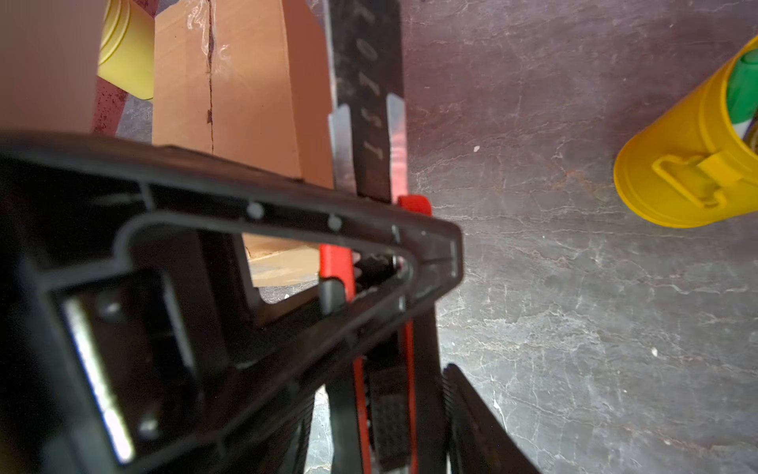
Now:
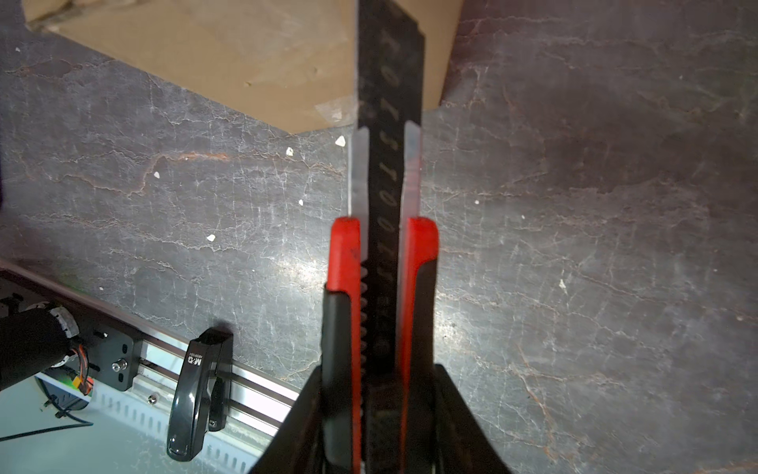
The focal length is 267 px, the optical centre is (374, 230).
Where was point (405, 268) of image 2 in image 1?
moved
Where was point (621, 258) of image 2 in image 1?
[539, 380]
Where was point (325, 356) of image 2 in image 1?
moved
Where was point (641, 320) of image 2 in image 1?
[575, 442]
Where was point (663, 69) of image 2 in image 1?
[530, 232]
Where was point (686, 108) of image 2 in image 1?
[554, 257]
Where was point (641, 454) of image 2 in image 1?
out of view
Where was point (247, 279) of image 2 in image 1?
hidden
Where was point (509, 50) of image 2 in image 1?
hidden
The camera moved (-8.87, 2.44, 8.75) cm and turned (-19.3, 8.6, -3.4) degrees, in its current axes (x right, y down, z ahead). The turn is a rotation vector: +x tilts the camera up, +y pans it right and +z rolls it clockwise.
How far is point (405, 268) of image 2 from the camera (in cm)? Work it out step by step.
Same point in image 1: it moved, so can't triangulate
Estimated depth ≈ 7.0 cm
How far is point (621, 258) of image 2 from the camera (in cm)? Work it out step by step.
Same point in image 1: (539, 380)
Lens distortion: small, but non-square pixels can throw off triangulation
Estimated depth ≈ 21.2 cm
